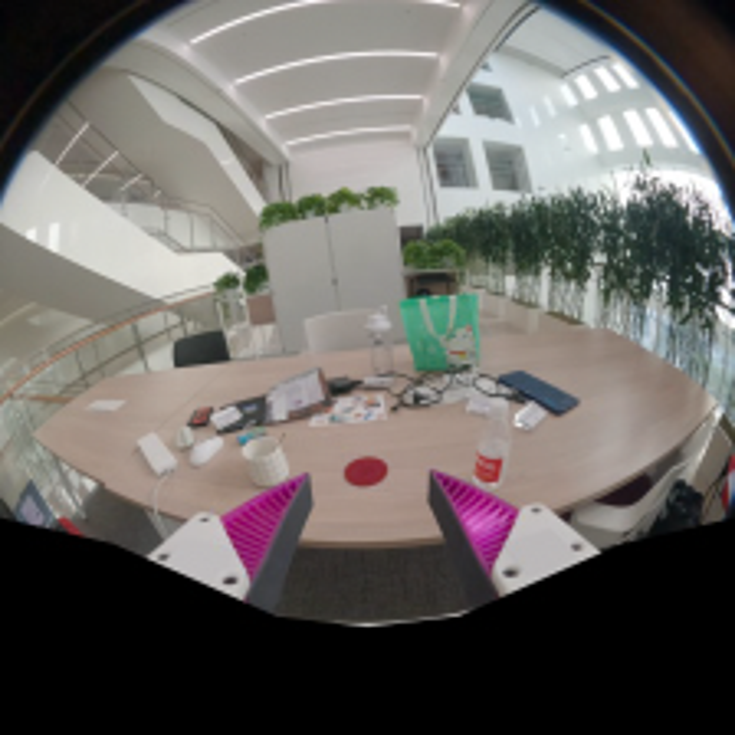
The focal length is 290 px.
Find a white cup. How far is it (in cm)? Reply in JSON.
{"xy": [267, 461], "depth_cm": 50.2}
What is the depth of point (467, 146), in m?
5.229
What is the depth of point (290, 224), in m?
2.745
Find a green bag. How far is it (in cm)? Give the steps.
Position in the image: (441, 333)
Edges: (410, 335), (478, 329)
Size in pixels = √((478 - 410)² + (335 - 329)²) = 68 px
Physical size ≈ 23.0 cm
Distance from the camera = focal length × physical size / size in pixels = 290 × 23.0 / 68 = 98.1 cm
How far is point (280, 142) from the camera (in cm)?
509.3
